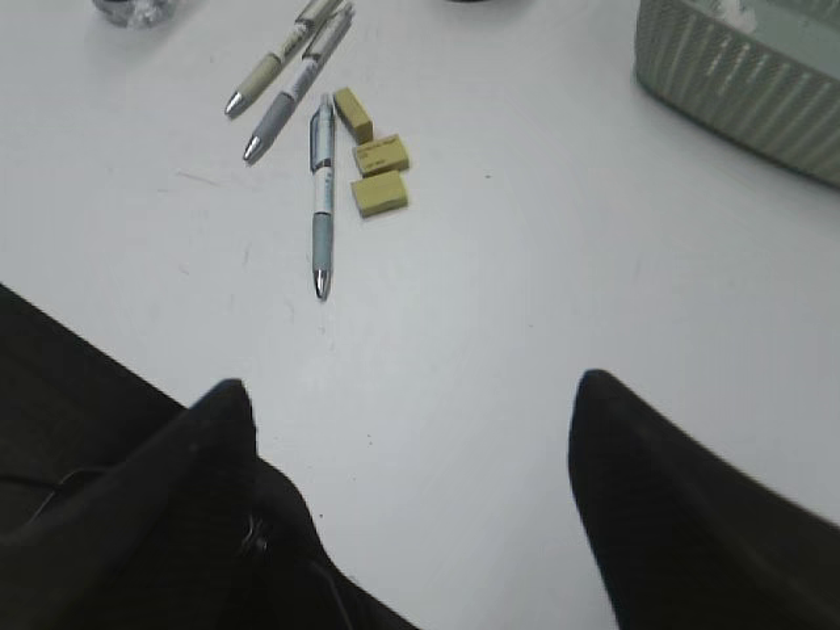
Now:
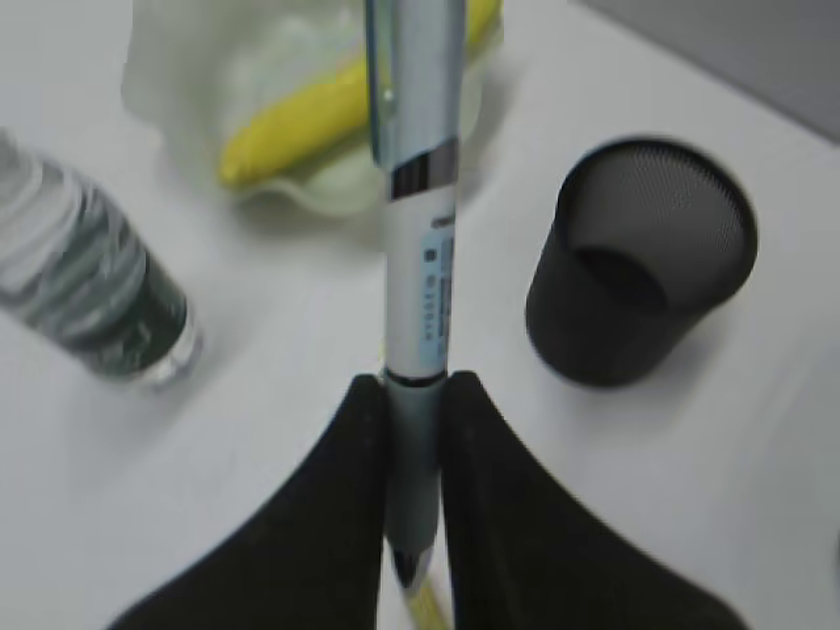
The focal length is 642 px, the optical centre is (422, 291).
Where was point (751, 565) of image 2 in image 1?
[591, 62]
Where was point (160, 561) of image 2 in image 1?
[187, 88]
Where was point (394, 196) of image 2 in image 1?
moved
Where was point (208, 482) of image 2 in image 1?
[214, 44]
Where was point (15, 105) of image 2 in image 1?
out of view
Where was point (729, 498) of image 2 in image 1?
[579, 27]
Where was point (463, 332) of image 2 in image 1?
out of view
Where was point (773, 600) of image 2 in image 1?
[605, 80]
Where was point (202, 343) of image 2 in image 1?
out of view
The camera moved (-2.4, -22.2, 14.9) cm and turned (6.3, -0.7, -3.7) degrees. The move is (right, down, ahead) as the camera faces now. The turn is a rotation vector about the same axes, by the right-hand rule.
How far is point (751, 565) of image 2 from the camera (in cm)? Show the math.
In image 1: (591, 62)
Lens distortion: small
With the camera's turn undone = (591, 62) rotated by (-6.3, 0.7, 3.7) degrees = (606, 149)
Shift in y = 149 - 565 = -416 px
Pixels from centre = 149 - 291 = -142 px
Depth = (focal length * move down - pixels from centre * move ahead) / shift = (642 * (-22.2) - (-142) * 14.9) / (-416) = (-14252.4 - (-2115.8)) / (-416) = -12136.6 / (-416) = 29.2 cm
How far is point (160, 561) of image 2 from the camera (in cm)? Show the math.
In image 1: (187, 88)
Lens distortion: small
With the camera's turn undone = (187, 88) rotated by (-6.3, 0.7, 3.7) degrees = (213, 150)
Shift in y = 150 - 561 = -411 px
Pixels from centre = 150 - 291 = -141 px
Depth = (focal length * move down - pixels from centre * move ahead) / shift = (642 * (-22.2) - (-141) * 14.9) / (-411) = (-14252.4 - (-2100.9)) / (-411) = -12151.5 / (-411) = 29.6 cm
